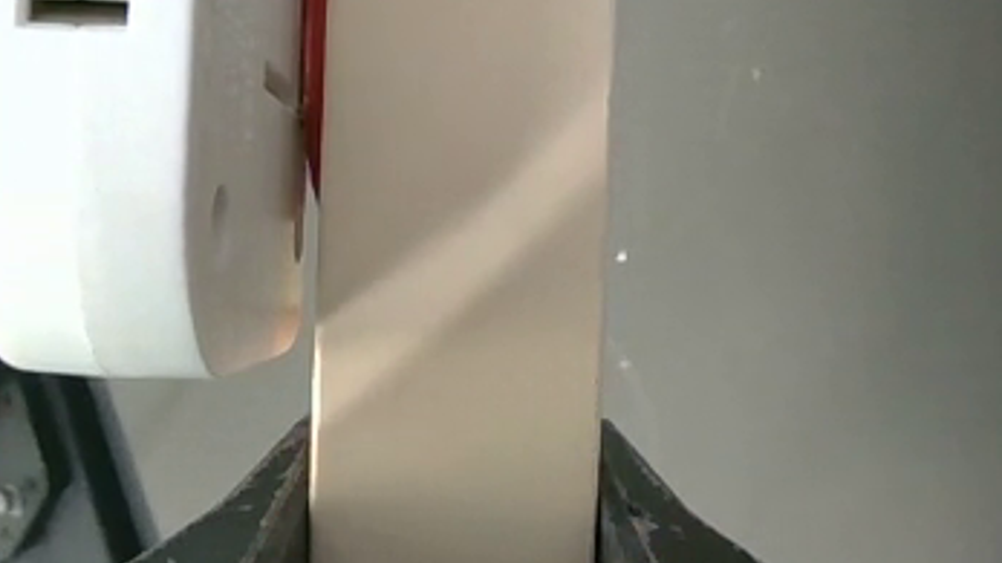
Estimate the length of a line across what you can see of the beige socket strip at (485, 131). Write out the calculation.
Actual size: about 2.9 cm
Edges: (323, 126), (609, 136)
Apparent size = sqrt((609 - 323)^2 + (136 - 126)^2) = 286 px
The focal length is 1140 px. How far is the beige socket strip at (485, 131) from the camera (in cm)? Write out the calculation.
Depth = focal length * actual size / apparent size = 1140 * 2.9 / 286 = 11.6 cm
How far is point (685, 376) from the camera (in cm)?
21.5
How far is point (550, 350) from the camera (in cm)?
11.4
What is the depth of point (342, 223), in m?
0.113
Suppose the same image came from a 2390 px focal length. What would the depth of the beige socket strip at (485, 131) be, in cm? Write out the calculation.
Depth = focal length * actual size / apparent size = 2390 * 2.9 / 286 = 24.2 cm
